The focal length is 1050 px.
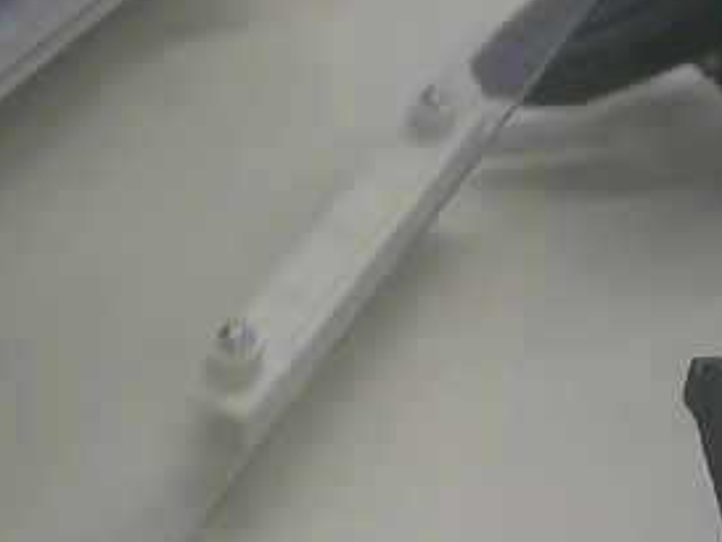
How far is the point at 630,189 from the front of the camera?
32.4cm

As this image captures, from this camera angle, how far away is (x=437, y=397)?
0.886ft

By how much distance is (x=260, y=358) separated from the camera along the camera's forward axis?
0.246 m

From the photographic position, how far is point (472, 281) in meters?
0.295

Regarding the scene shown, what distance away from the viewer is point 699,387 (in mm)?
104

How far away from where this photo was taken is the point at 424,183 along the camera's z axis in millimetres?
292

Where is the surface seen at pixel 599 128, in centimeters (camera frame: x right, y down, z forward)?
(7.4, -4.5, 33.9)

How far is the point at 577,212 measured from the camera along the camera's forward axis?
12.43 inches

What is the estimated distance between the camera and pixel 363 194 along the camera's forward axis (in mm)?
287

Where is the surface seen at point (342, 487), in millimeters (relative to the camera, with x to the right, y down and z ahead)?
(-5, 53, 252)

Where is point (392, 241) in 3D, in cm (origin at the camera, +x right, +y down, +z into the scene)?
(0.8, -0.7, 27.9)

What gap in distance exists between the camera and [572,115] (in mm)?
342
